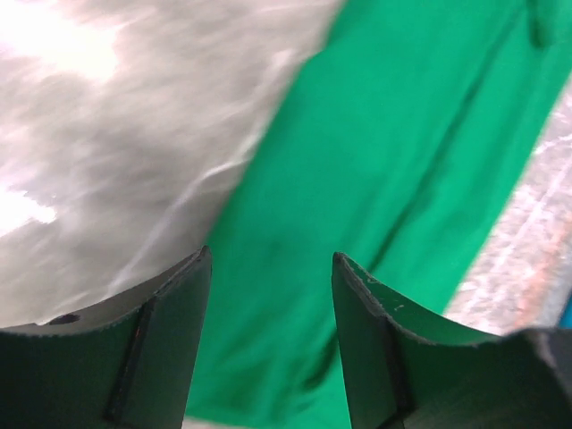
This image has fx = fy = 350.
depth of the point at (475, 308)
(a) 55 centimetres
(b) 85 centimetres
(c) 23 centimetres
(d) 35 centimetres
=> (d)
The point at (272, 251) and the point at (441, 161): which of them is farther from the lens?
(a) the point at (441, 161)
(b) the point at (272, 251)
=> (a)
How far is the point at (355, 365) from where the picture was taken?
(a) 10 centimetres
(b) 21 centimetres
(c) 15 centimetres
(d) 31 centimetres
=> (a)
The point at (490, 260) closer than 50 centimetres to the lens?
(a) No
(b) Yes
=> (b)
